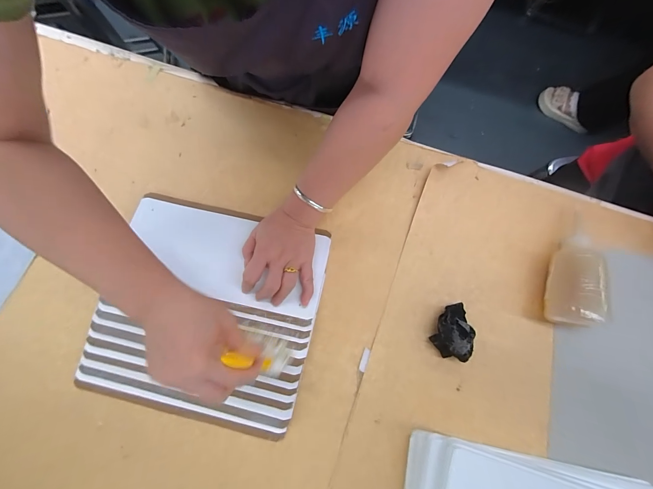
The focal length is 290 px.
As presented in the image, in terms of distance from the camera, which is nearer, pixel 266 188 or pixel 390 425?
pixel 390 425

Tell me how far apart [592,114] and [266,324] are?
63.36 inches

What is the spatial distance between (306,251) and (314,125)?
0.689 ft

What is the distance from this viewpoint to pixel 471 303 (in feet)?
1.347

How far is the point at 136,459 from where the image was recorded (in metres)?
0.367

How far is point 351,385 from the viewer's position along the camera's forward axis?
389mm

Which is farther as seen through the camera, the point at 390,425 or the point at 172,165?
the point at 172,165

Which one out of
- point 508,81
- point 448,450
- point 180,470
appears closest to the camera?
point 448,450

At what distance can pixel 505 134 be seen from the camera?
134.7 centimetres

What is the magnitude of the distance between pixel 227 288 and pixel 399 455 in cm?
31.1

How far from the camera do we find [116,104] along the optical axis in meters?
0.482

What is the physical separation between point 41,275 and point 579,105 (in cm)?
178.0

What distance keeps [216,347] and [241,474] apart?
0.231 m

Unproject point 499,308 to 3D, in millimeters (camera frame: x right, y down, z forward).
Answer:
(240, 89, 405)

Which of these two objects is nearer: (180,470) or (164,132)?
(180,470)

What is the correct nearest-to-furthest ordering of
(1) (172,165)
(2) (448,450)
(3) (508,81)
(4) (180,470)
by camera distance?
1. (2) (448,450)
2. (4) (180,470)
3. (1) (172,165)
4. (3) (508,81)

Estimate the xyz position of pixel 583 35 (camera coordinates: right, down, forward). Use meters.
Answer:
(1.126, -0.916, 1.277)

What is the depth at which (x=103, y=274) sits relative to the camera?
0.831 feet

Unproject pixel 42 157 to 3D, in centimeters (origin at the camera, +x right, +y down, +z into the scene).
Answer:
(-23.3, -7.2, 23.9)

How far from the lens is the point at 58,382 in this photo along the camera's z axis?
0.390m

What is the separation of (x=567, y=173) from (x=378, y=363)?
611 millimetres

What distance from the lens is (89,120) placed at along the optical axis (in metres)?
0.473

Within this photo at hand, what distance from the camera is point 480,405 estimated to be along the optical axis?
38.2 centimetres
